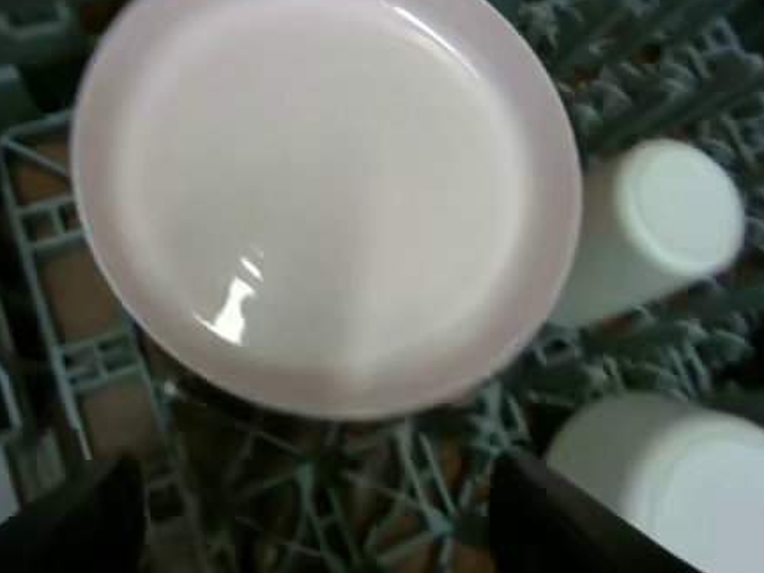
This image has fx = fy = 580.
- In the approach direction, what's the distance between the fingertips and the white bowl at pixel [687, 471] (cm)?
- 9.5 cm
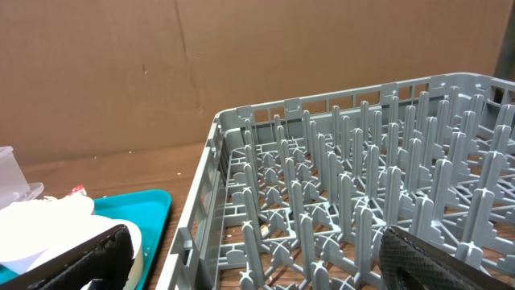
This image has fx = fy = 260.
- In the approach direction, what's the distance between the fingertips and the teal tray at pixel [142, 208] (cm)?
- 28.2 cm
